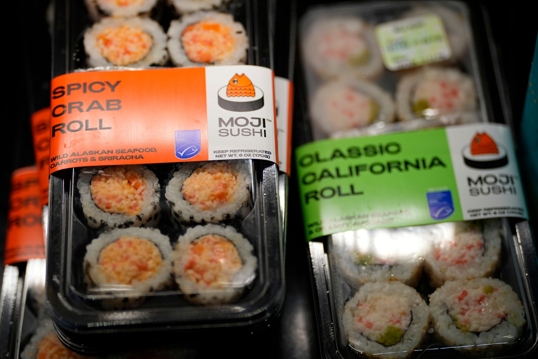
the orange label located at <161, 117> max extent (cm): 9.1
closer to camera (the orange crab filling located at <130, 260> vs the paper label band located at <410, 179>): orange crab filling
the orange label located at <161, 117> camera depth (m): 0.240
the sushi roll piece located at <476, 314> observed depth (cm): 24.4
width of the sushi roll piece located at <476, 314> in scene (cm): 3.9
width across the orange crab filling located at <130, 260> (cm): 2.4
